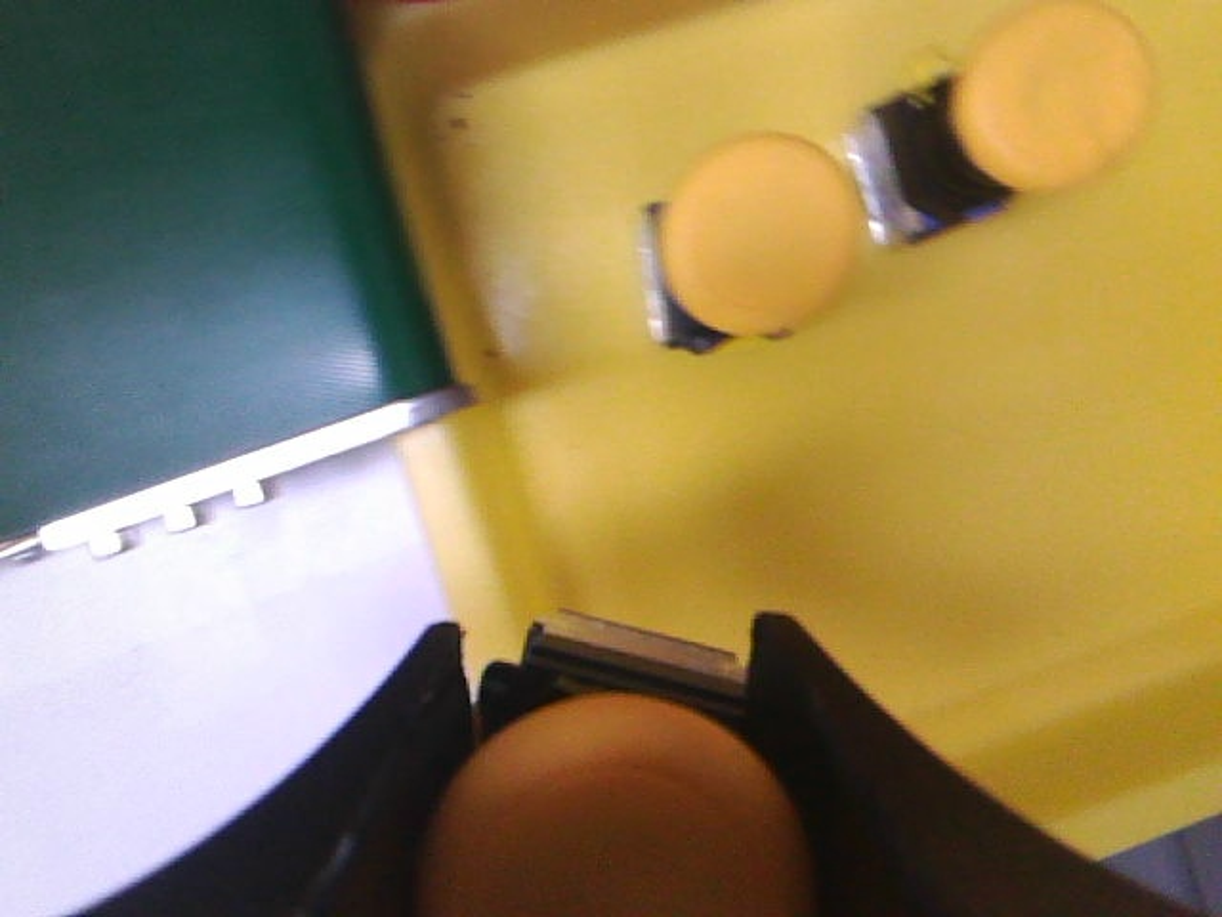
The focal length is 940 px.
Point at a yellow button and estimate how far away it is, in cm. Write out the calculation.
Position in the image: (760, 224)
Edge pixels: (685, 309), (834, 161)
Apparent size = sqrt((834 - 685)^2 + (309 - 161)^2) = 210 px
Actual size ≈ 3.9 cm
Distance = focal length * actual size / apparent size = 940 * 3.9 / 210 = 17.5 cm
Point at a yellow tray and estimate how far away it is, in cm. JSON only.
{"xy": [965, 476], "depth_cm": 25.8}
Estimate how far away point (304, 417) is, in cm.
18.2
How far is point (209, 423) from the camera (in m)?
0.182
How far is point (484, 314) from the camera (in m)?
0.248
